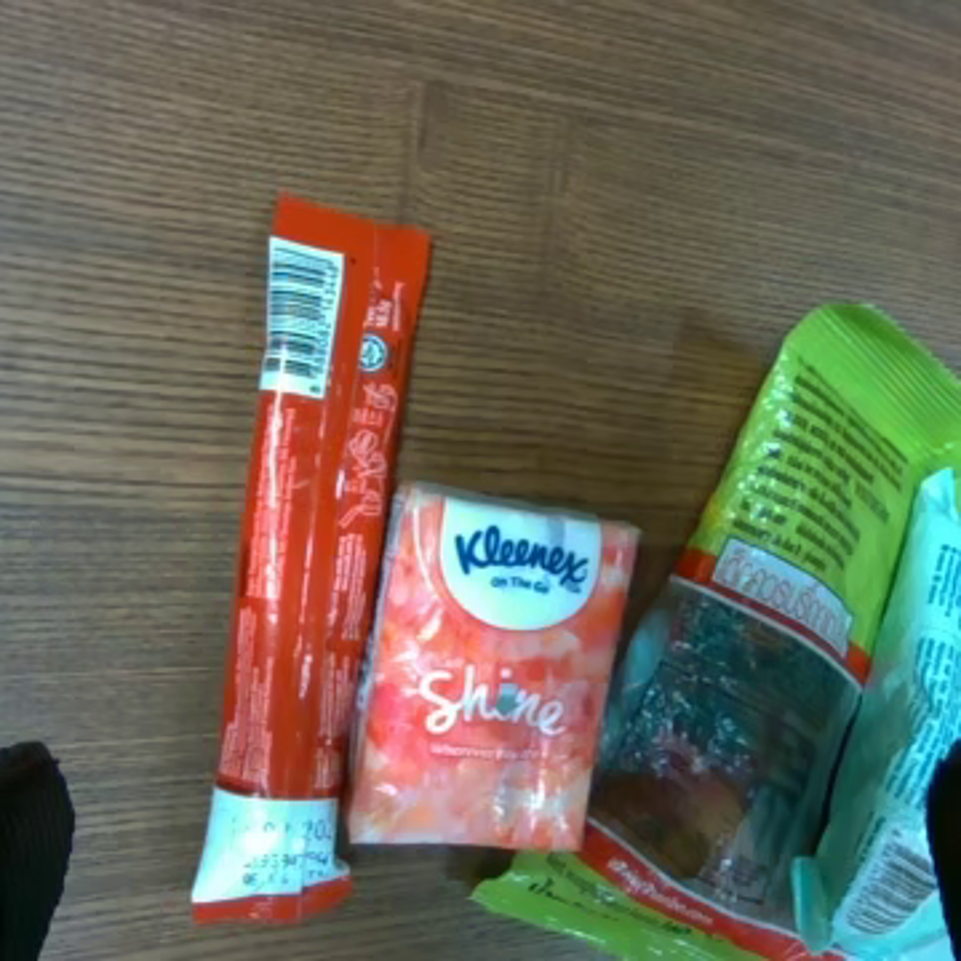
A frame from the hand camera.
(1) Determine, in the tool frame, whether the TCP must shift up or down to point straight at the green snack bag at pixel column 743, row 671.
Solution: Down.
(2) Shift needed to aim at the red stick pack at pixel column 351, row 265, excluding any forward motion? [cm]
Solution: Left by 3 cm, up by 3 cm.
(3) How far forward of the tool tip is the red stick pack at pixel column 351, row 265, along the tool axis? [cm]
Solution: ~12 cm.
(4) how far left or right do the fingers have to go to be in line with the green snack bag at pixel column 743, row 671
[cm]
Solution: Right by 6 cm.
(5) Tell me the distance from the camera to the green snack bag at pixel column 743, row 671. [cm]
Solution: ~21 cm.
